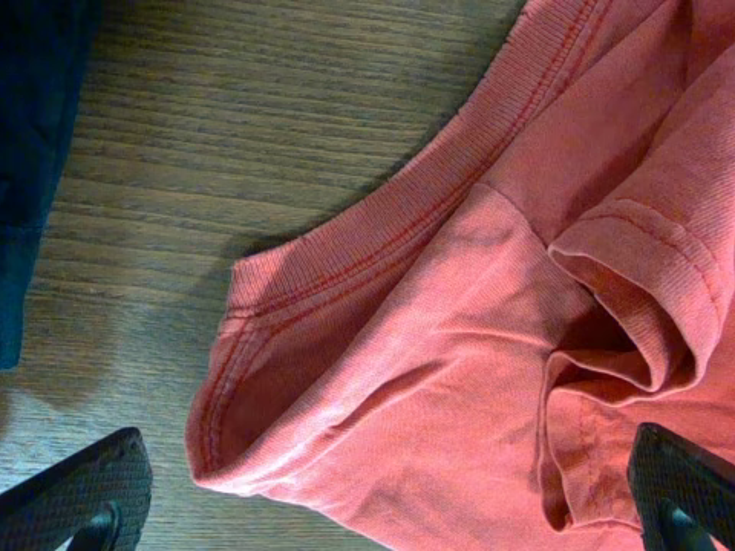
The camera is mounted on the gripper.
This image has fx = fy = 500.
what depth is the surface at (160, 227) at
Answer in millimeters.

151 mm

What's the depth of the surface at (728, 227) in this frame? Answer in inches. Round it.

5 in

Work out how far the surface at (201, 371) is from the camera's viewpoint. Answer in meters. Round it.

0.16 m

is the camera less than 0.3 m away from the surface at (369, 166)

yes

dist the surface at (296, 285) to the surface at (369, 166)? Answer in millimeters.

43 mm

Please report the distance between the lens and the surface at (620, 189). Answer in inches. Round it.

5 in

